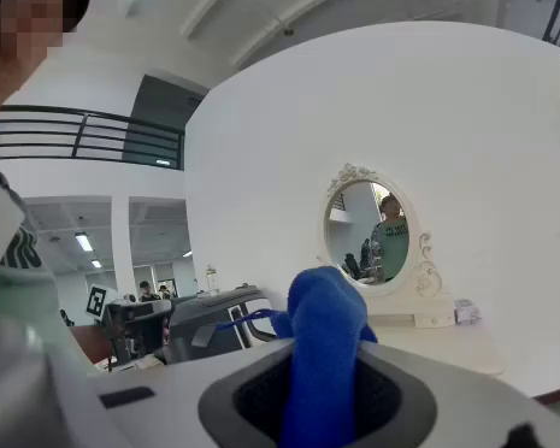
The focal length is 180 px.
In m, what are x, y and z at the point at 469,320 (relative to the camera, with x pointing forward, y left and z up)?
(0.410, -0.735, -0.371)

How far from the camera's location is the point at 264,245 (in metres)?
1.433

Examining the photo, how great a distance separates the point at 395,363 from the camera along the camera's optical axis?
0.056 meters

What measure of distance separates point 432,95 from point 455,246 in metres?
0.780

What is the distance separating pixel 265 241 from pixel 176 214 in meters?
2.475

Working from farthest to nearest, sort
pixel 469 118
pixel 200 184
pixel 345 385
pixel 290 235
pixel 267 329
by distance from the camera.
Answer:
pixel 200 184 > pixel 290 235 > pixel 267 329 > pixel 469 118 > pixel 345 385

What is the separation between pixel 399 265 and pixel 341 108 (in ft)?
3.226

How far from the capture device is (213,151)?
2.126 m

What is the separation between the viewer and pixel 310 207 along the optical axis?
1133 millimetres

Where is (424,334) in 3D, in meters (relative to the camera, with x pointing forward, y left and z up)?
(0.510, -0.582, -0.450)

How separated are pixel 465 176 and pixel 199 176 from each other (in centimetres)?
264.8

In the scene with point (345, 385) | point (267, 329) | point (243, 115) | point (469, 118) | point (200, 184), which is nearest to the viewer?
point (345, 385)

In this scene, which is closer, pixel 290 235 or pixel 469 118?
pixel 469 118

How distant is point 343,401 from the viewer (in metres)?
0.058

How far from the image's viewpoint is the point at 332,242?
1.025 meters

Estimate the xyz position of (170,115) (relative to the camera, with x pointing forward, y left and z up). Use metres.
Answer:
(3.262, 2.215, 2.157)

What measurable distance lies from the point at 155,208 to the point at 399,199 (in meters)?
3.220

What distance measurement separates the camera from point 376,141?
0.847 m

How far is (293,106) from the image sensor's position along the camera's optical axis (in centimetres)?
127.9

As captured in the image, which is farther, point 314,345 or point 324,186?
point 324,186

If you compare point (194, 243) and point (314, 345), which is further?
point (194, 243)

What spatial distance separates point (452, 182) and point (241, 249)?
1597 millimetres

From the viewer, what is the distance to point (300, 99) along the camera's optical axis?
4.048ft
